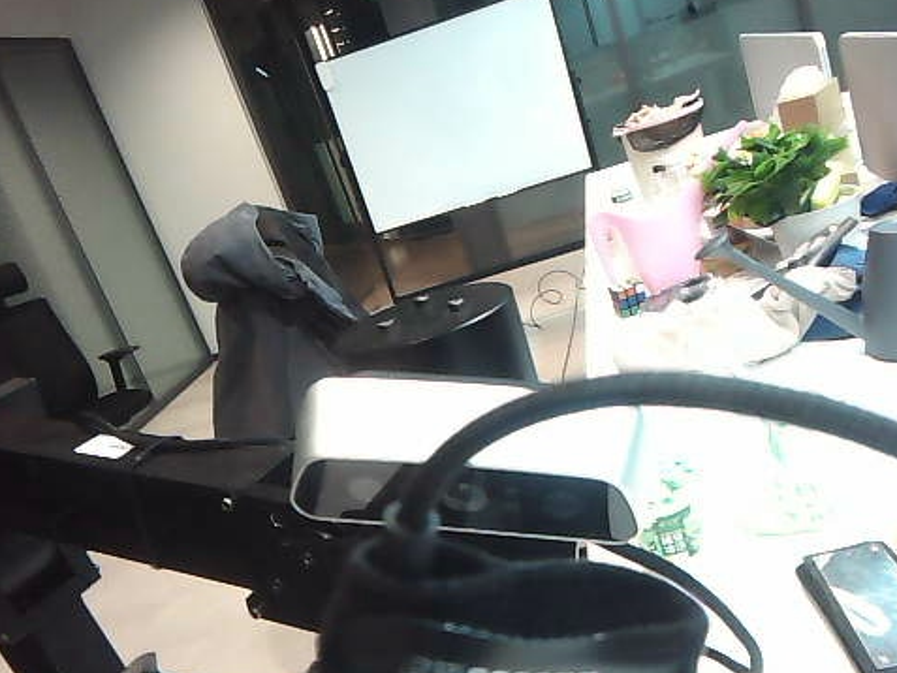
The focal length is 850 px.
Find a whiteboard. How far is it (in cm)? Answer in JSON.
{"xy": [456, 113], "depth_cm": 433.8}
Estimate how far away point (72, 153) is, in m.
5.175
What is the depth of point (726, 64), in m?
5.159
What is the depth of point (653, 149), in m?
2.490
